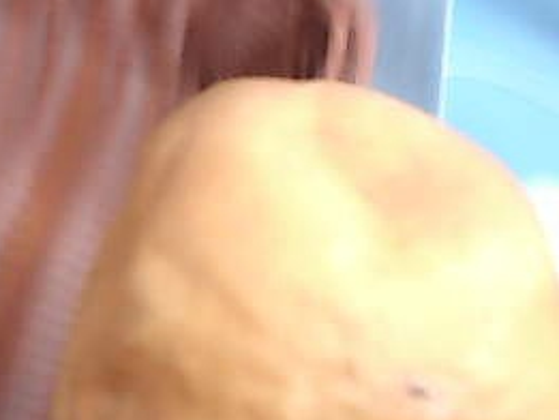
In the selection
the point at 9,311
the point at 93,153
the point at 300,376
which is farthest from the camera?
the point at 93,153

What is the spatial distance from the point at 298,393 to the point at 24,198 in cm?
22.3

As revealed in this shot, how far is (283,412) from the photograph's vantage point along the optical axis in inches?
3.65

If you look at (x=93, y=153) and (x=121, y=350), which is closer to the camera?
(x=121, y=350)

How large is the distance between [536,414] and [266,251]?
3.2cm

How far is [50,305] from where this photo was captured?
28.6 centimetres

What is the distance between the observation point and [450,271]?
96mm

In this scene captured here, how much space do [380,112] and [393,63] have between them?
0.377 meters

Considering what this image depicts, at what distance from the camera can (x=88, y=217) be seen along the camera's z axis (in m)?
0.299

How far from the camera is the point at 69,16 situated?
0.312 m

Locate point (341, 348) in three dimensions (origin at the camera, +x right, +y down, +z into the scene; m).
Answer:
(0.006, 0.013, 0.092)

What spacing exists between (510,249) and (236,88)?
0.037m

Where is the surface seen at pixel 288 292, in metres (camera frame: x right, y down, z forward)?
(0.001, 0.008, 0.094)

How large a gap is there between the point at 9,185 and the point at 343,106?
21.0cm

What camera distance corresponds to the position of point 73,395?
0.354 feet

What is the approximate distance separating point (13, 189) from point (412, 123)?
21.1cm

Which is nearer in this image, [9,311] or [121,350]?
[121,350]

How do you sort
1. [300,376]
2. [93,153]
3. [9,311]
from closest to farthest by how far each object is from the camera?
[300,376], [9,311], [93,153]

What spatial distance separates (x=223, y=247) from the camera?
0.097 meters

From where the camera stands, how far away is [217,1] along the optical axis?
0.992 ft

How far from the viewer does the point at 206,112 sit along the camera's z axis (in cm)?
11.1

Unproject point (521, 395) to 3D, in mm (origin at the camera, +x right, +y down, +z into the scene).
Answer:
(24, 19, 96)

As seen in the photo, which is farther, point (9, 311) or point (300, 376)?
point (9, 311)
